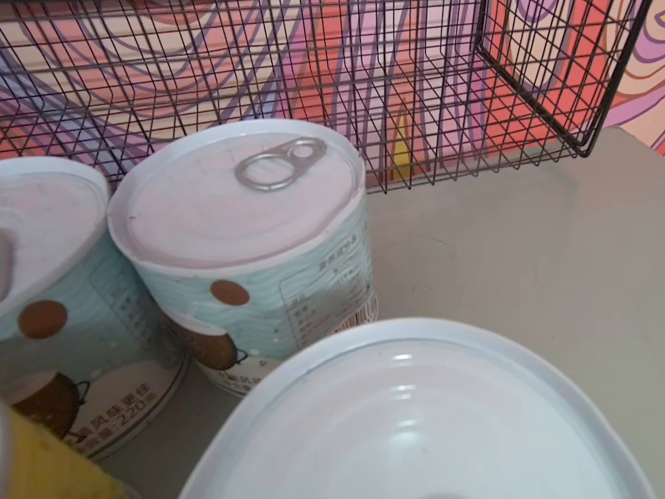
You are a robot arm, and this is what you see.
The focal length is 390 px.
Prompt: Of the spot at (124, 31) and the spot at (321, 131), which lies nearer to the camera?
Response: the spot at (321, 131)

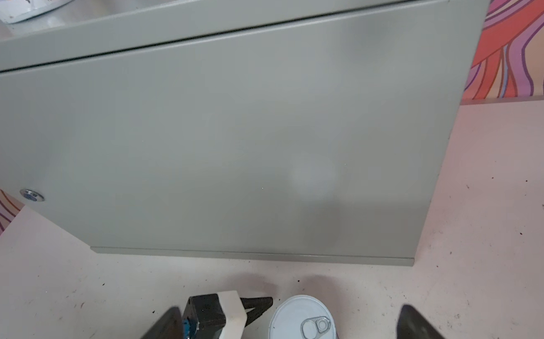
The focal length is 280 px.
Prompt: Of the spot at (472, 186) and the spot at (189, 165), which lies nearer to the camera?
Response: the spot at (189, 165)

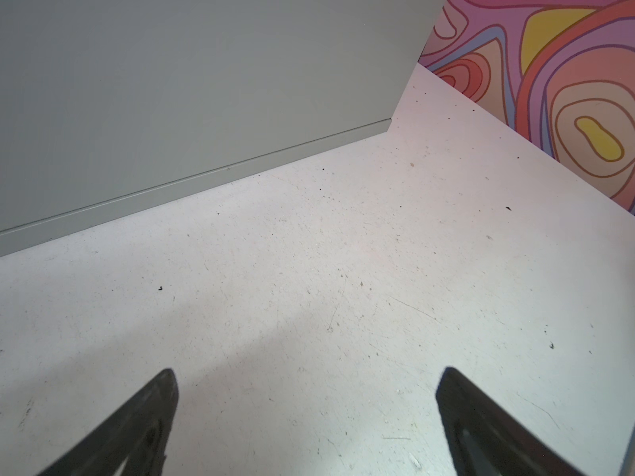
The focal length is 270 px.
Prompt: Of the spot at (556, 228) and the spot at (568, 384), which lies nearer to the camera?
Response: the spot at (568, 384)

